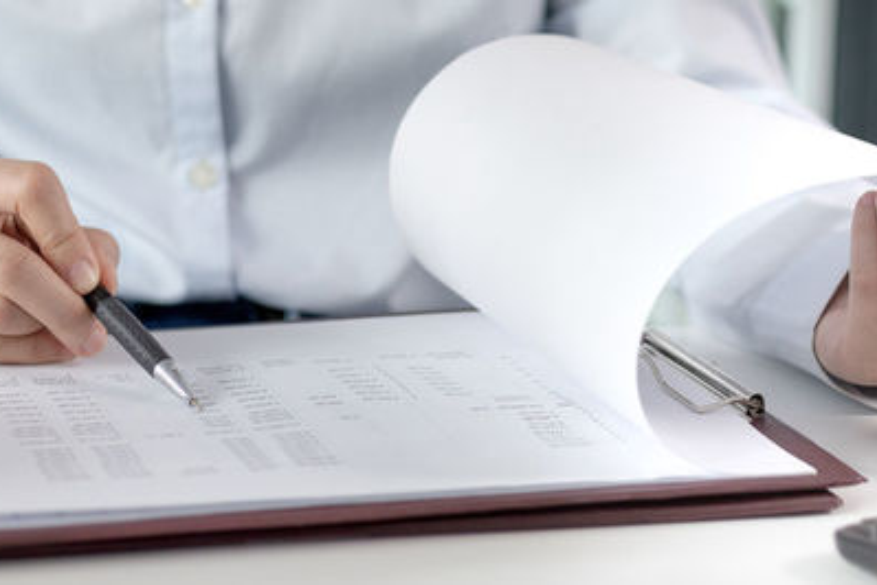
- required jaw opening for the black ballpoint pen: 10 mm
- the clipboard clip located at (697, 377) vs the dark red binder cover nearer: the dark red binder cover
